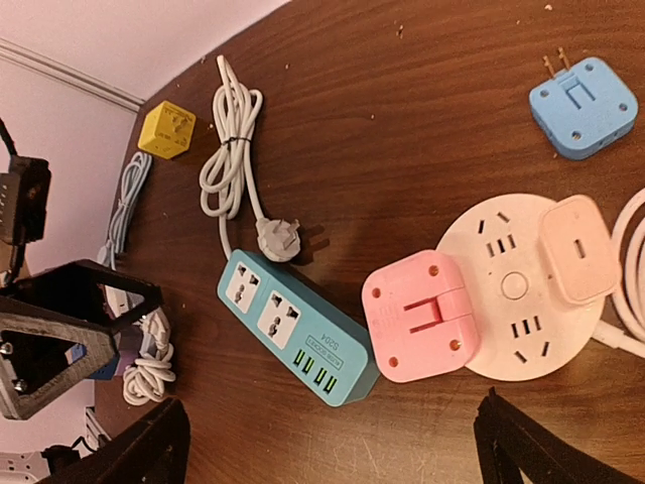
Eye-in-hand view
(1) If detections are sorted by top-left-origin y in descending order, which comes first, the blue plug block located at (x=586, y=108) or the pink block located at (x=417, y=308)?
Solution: The pink block.
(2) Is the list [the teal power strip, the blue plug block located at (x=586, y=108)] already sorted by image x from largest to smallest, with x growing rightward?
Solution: No.
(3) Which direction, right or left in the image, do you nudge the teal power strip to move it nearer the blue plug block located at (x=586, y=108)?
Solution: Right.
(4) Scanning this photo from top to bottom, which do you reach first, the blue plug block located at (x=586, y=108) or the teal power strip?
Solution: The blue plug block.
